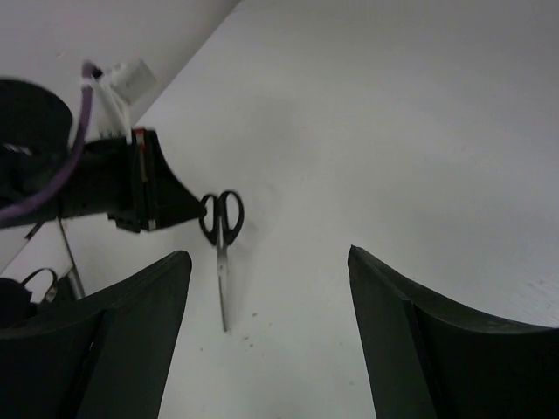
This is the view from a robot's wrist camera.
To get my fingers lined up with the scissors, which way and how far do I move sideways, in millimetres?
left 60 mm

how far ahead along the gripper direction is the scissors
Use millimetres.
~149 mm

